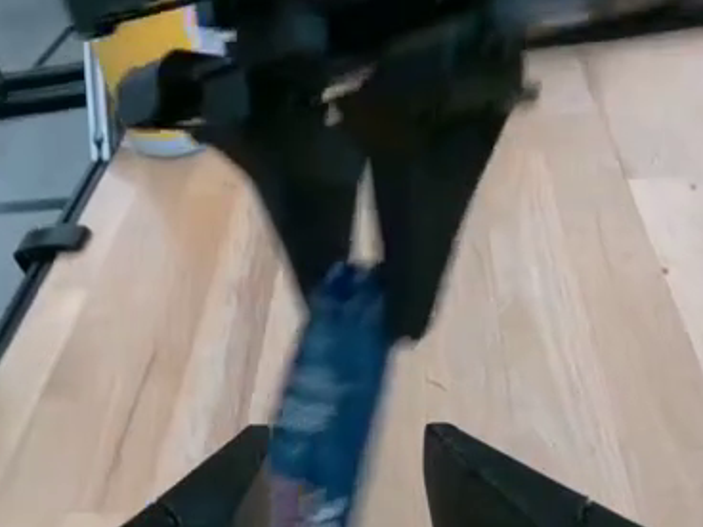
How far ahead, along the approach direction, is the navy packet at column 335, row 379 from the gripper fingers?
~6.8 centimetres.
